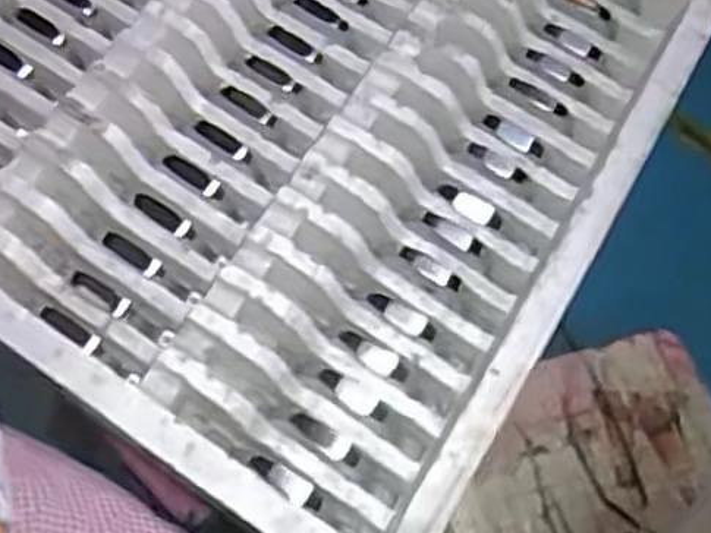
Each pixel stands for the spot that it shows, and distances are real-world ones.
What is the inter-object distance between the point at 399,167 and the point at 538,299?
13.3 centimetres

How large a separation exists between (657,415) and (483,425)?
36.3 cm

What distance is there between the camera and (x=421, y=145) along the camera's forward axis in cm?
72.3

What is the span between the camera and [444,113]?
2.413 feet

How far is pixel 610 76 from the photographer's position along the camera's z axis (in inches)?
31.32

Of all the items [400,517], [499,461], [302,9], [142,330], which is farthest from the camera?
[499,461]

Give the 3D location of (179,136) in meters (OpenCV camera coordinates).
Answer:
(-0.130, -0.095, 0.701)

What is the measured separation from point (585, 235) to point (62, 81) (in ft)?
1.318

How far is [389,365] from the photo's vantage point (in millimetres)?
682

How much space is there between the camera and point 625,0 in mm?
816

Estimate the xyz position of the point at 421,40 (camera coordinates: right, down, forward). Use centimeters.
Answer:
(5.1, -17.4, 73.8)

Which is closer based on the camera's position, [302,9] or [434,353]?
[434,353]

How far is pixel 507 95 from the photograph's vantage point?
2.529 ft

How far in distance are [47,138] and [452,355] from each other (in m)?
0.320

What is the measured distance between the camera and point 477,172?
2.441 feet

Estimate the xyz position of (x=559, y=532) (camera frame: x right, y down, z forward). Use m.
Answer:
(0.171, 0.223, 0.895)

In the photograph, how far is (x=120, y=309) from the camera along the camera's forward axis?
0.662 meters

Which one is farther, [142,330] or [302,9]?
[302,9]

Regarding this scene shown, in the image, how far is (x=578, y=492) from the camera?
912 millimetres

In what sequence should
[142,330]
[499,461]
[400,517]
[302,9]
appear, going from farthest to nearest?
[499,461] → [302,9] → [142,330] → [400,517]

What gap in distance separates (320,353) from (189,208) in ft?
0.457

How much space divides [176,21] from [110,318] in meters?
0.229
